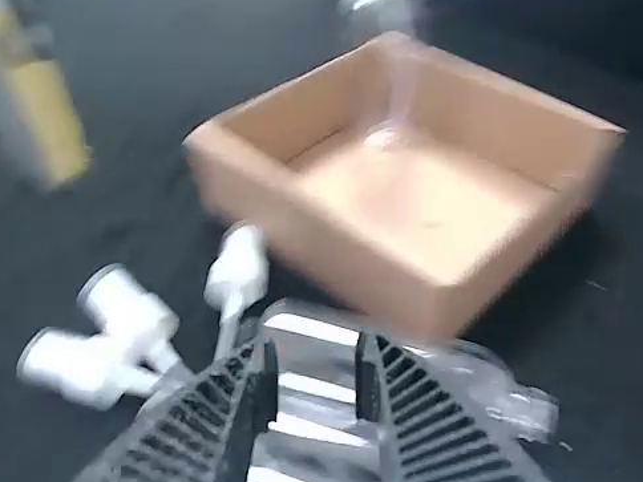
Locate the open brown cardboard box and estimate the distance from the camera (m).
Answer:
(340, 237), 0.263 m

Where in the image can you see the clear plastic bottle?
(310,442)

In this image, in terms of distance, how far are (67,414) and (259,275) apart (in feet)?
0.341

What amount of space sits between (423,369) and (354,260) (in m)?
0.154

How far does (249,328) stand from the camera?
28.0 cm

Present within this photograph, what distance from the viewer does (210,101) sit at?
1.449 ft

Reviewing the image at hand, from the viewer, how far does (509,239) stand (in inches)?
10.13

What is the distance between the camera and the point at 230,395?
0.110 m

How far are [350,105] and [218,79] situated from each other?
13.0 centimetres

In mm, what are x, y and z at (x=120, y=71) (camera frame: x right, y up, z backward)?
(-154, 130, -470)

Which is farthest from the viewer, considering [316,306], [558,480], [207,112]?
[207,112]

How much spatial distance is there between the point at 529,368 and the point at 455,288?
0.054 meters

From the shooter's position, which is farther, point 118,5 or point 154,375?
point 118,5

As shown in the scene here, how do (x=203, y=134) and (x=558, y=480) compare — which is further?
(x=203, y=134)

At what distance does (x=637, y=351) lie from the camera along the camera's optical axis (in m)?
0.262

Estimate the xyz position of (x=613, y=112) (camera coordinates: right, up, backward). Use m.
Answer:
(0.191, 0.084, -0.393)

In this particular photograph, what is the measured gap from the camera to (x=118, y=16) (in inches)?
20.93

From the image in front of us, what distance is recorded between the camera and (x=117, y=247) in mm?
335

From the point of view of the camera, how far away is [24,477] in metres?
0.235
